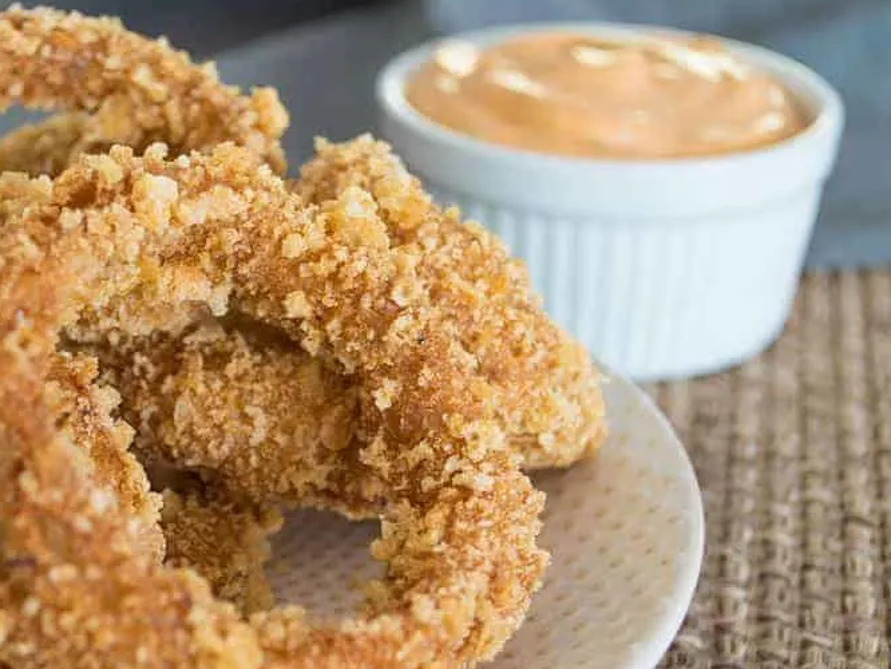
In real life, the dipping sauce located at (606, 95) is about 7.7 cm long.
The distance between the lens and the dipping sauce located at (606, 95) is 42.2 cm.
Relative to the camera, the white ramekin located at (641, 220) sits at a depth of 41.1 cm.
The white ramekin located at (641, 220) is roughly 8.4 cm across.
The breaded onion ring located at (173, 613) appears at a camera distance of 28.0 cm.
